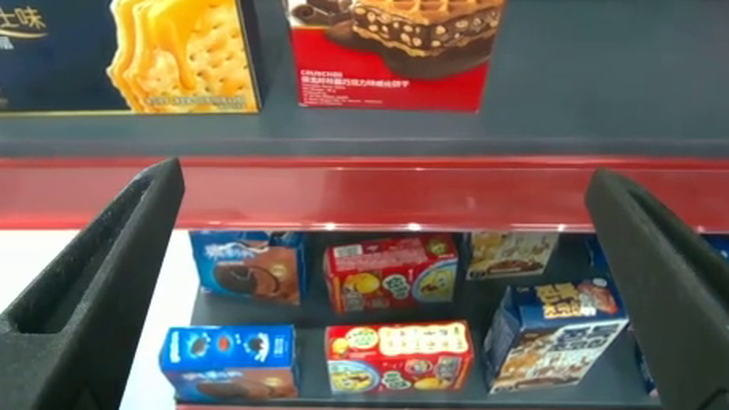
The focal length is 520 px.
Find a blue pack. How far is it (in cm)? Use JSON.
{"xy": [224, 363], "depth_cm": 47.5}
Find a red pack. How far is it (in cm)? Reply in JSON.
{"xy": [386, 274], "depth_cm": 54.1}
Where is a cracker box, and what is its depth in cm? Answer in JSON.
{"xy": [386, 356], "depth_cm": 47.4}
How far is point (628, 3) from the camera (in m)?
0.291
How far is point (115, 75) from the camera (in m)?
0.240
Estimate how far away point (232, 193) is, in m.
0.247
